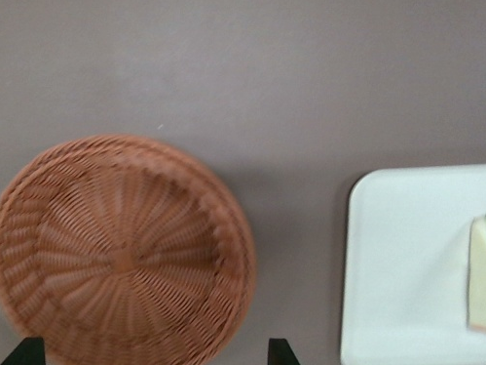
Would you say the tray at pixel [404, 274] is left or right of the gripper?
I'd say right.

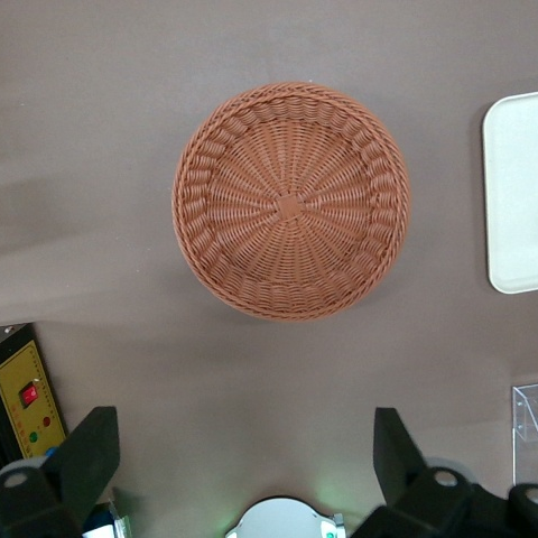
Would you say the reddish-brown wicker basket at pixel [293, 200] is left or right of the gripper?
I'd say right.

